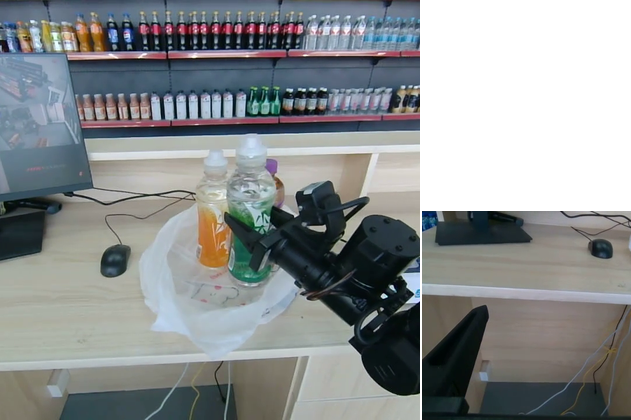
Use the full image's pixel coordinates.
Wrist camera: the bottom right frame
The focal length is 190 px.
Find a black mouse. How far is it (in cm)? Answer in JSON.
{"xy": [601, 249], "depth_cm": 43.8}
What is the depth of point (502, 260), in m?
0.378
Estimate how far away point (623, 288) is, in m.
0.322
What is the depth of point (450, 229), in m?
0.481
